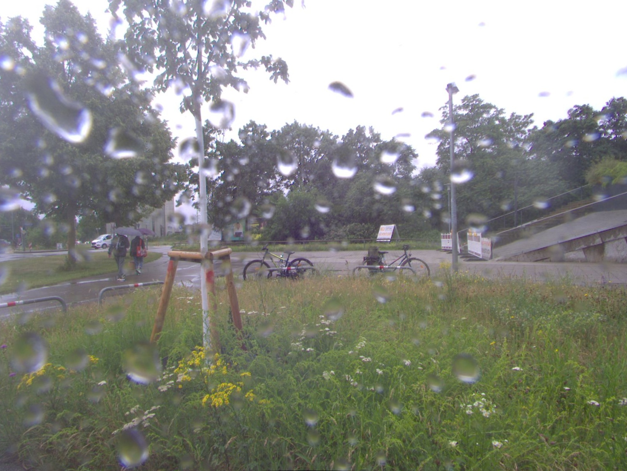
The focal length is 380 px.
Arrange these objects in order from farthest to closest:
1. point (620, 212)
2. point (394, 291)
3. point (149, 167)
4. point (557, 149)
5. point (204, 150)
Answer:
1. point (557, 149)
2. point (149, 167)
3. point (620, 212)
4. point (394, 291)
5. point (204, 150)

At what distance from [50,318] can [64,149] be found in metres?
11.4

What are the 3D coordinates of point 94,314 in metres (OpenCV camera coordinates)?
(-3.49, 1.22, 6.05)

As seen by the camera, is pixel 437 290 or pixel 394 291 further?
pixel 394 291

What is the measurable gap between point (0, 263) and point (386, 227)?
93.4 ft

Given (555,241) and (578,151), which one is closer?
(555,241)

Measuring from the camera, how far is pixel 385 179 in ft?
148

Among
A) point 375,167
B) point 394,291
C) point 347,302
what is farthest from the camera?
point 375,167

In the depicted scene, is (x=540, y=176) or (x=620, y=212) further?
(x=540, y=176)

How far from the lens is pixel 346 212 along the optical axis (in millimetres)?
45173

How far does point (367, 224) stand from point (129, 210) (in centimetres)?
2371

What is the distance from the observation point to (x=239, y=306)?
604cm

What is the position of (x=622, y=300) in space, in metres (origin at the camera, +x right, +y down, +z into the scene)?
(4.21, 0.86, 5.33)

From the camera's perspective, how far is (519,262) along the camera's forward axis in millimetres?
14633

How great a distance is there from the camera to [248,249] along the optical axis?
32.4 meters

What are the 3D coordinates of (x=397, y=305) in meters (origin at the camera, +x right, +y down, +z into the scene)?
(1.24, 1.00, 5.71)

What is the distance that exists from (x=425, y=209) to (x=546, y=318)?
134 ft

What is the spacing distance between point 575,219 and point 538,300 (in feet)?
36.3

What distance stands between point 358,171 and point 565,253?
40468 mm

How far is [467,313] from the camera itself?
5.55 meters

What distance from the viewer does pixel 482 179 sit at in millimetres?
39076

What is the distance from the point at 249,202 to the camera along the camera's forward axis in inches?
2093

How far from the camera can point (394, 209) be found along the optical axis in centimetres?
4114
